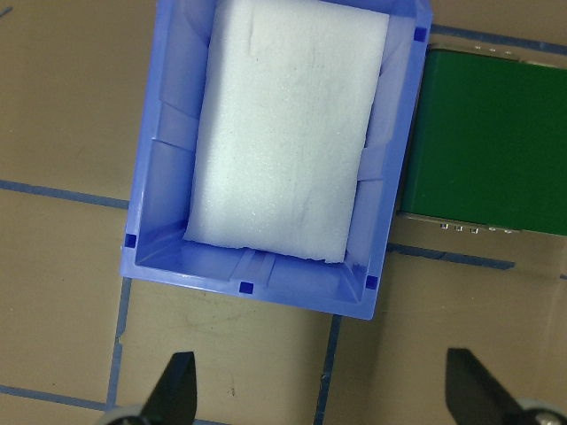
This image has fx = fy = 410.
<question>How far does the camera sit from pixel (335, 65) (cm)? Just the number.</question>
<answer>40.8</answer>
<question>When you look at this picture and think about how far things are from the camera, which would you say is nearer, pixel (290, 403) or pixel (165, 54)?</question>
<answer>pixel (165, 54)</answer>
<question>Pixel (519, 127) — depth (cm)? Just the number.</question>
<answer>37.0</answer>
